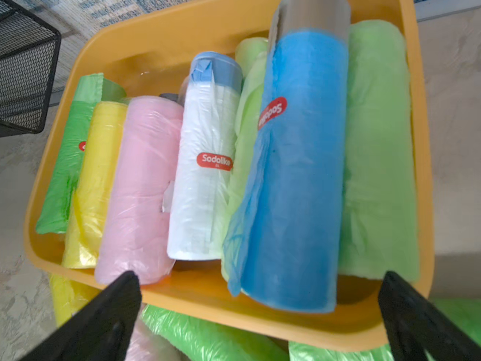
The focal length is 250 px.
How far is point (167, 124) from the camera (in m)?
0.203
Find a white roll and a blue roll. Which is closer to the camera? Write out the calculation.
White roll: at (206, 149), depth: about 17.8 cm
Blue roll: at (281, 242), depth: about 10.6 cm
Compare the depths: 10.6 < 17.8
Answer: blue roll
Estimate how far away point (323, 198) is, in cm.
11.2
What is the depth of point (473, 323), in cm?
14.1
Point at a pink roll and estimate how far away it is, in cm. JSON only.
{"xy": [136, 234], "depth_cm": 17.8}
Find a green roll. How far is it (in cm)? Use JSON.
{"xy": [96, 90], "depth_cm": 24.3}
